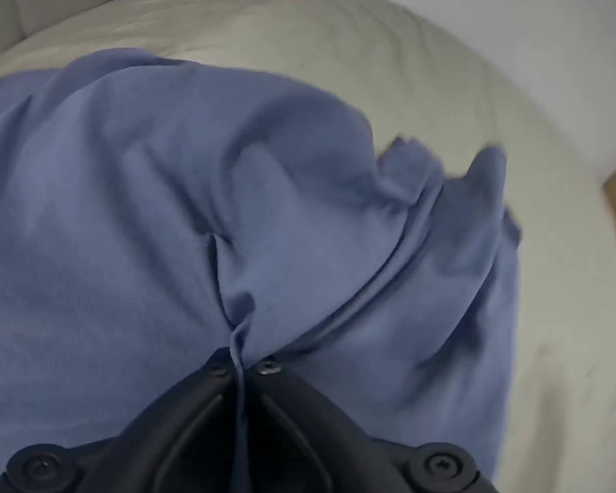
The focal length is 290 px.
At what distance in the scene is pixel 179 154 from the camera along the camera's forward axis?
129 mm

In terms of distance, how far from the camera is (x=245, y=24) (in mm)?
277

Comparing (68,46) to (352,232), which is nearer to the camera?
(352,232)

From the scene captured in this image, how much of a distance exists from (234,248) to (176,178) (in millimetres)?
47

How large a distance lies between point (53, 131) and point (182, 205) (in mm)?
93

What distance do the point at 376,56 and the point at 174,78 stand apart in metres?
0.33

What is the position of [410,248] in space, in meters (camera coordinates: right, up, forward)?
(0.056, -0.002, 0.153)

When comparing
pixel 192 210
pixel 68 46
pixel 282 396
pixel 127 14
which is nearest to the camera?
pixel 282 396

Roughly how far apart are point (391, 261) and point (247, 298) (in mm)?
75

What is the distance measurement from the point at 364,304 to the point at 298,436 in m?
0.08

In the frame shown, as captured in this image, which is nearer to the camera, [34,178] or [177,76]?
[34,178]

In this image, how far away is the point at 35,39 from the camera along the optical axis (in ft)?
0.50

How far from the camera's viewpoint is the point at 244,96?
13.6 cm

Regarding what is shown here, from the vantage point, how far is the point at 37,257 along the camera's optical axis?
9.3 centimetres

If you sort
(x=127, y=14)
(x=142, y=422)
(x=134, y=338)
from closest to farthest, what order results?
(x=142, y=422)
(x=134, y=338)
(x=127, y=14)

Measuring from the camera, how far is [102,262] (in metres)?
0.10

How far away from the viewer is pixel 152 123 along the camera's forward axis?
0.13m

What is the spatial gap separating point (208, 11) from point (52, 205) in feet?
1.10

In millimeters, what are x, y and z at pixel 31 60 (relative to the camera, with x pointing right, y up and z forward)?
(-246, 178, 139)

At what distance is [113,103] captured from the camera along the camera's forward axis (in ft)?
0.40

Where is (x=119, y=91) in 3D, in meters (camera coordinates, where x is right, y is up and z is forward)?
(-0.104, 0.091, 0.124)

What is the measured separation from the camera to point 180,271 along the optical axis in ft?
0.38

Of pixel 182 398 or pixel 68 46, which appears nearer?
pixel 182 398
